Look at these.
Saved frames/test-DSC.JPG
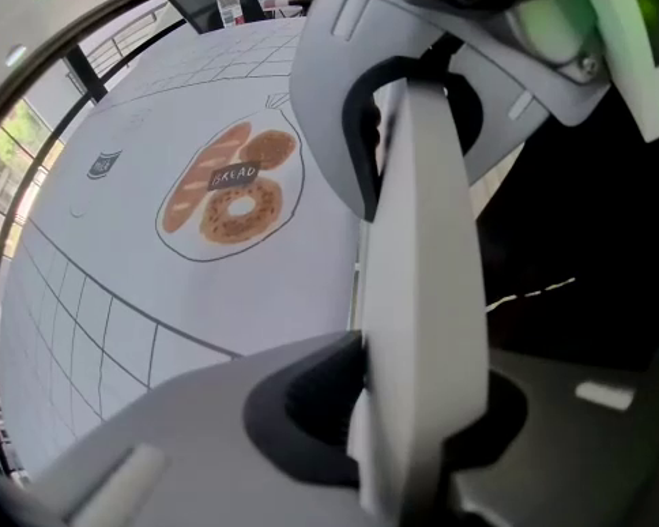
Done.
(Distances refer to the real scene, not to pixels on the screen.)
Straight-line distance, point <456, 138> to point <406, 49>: 4 centimetres.
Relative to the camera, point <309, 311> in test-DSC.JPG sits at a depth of 13 centimetres.
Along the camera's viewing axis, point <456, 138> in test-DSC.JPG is 6 centimetres out.
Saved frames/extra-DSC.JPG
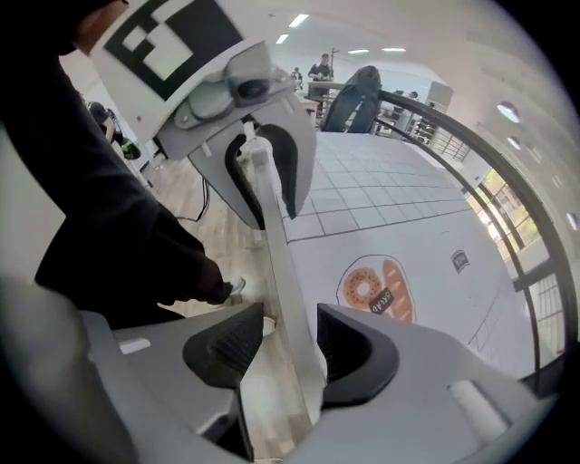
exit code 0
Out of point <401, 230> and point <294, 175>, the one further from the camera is point <401, 230>.
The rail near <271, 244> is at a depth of 13 centimetres.
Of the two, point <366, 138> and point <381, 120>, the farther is point <381, 120>.
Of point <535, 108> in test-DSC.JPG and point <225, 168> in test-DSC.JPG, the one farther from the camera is point <225, 168> in test-DSC.JPG.
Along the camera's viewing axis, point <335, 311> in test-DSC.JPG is 13 centimetres out.
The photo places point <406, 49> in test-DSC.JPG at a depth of 5 centimetres.
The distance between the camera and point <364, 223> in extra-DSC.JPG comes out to 24 centimetres.
